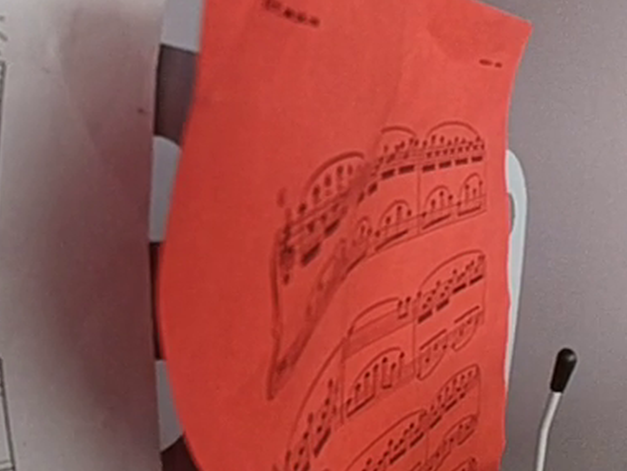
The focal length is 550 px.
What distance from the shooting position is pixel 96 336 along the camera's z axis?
0.292ft

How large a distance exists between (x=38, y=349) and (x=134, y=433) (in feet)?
0.09

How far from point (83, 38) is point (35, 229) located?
3.2cm

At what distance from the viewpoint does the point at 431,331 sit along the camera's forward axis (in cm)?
17.2

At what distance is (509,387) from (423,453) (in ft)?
2.13

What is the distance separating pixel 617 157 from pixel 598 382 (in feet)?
0.96

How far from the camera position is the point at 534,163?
71.1cm

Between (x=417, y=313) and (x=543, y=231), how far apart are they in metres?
0.61

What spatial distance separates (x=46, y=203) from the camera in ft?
0.26

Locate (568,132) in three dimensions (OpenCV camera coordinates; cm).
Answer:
(33.5, -13.4, 66.8)

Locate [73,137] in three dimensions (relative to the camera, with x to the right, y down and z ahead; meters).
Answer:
(-0.039, -0.016, 0.083)

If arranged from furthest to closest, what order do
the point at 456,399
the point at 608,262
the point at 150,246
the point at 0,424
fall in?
the point at 608,262 → the point at 456,399 → the point at 150,246 → the point at 0,424

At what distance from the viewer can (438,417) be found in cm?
18.3

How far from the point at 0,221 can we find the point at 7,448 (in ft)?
0.12

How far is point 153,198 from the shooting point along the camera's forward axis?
98mm

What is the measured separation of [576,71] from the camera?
648 millimetres

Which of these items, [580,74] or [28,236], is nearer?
[28,236]

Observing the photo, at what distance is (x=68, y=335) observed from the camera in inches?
3.35

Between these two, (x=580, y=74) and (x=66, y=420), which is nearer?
(x=66, y=420)

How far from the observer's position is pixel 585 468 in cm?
66.2

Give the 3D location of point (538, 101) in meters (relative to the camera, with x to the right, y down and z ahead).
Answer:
(0.306, -0.181, 0.695)

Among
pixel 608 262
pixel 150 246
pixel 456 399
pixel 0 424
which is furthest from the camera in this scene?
pixel 608 262

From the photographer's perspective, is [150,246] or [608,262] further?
[608,262]
